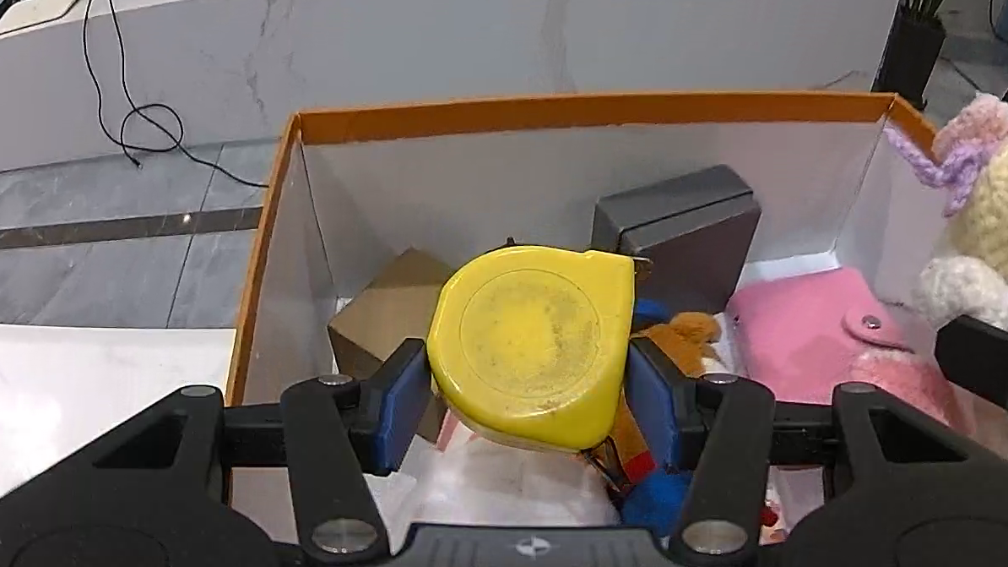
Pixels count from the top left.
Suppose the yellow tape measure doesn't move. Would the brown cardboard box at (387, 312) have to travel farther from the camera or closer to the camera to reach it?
closer
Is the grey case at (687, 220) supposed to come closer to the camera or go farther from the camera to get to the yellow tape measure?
closer
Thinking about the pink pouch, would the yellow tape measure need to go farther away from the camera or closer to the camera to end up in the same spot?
farther
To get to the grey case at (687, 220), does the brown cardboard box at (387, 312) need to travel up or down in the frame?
up
